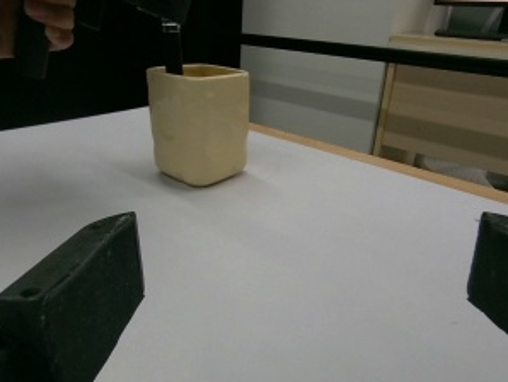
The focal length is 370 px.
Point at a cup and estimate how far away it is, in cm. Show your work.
Position in the image: (198, 125)
Opposite edges: (150, 125), (246, 125)
Apparent size = 246 − 150 = 96 px
Actual size ≈ 9.8 cm
Depth = focal length × actual size / apparent size = 370 × 9.8 / 96 = 37.8 cm
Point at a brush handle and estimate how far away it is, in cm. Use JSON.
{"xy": [171, 52], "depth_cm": 36.6}
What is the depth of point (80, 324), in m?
0.067
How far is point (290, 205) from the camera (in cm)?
36.3
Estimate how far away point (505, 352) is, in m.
0.211
